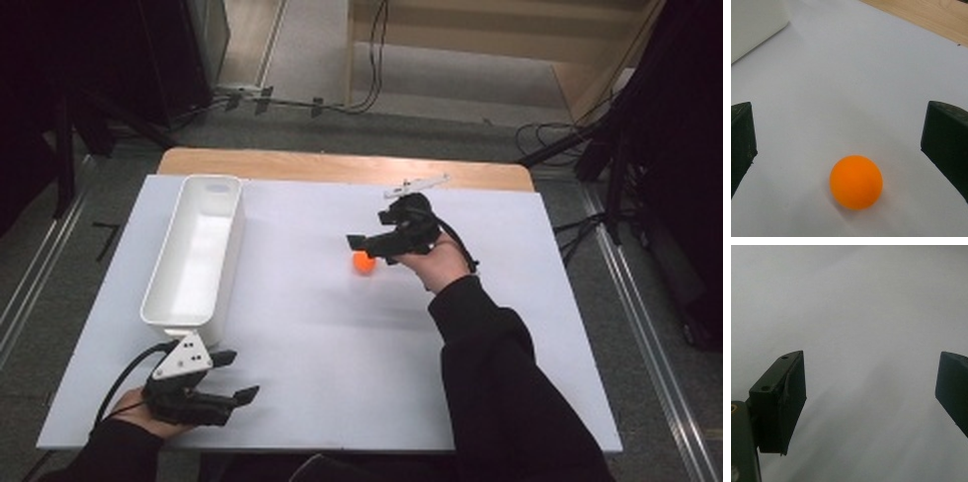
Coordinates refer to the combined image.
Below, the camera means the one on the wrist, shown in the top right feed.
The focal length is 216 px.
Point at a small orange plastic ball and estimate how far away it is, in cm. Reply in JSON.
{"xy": [856, 182], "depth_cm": 15.5}
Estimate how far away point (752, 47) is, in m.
0.288
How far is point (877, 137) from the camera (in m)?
0.203
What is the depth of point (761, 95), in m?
0.253
